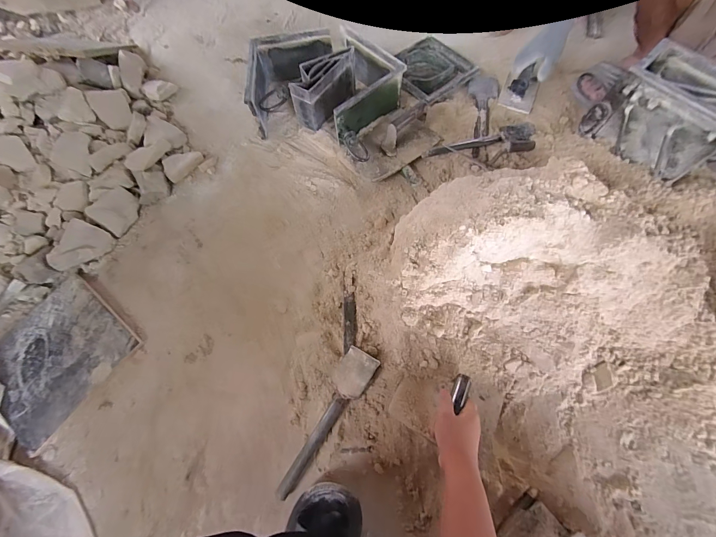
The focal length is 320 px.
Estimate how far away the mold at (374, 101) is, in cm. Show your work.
Opposite edges: (367, 40), (362, 161)
Real size ≈ 30.1 cm
Size in pixels = sqrt((367 - 362)^2 + (161 - 40)^2) = 121 px
Depth = focal length * real size / size in pixels = 320 * 30.1 / 121 = 79.6 cm
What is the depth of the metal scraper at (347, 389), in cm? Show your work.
Opposite edges: (366, 352), (278, 498)
Real size ≈ 29.0 cm
Size in pixels = sqrt((366 - 278)^2 + (498 - 352)^2) = 170 px
Depth = focal length * real size / size in pixels = 320 * 29.0 / 170 = 54.6 cm
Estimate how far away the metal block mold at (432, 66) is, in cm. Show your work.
Opposite edges: (403, 90), (456, 51)
Real size ≈ 17.9 cm
Size in pixels = sqrt((456 - 403)^2 + (90 - 51)^2) = 66 px
Depth = focal length * real size / size in pixels = 320 * 17.9 / 66 = 86.8 cm
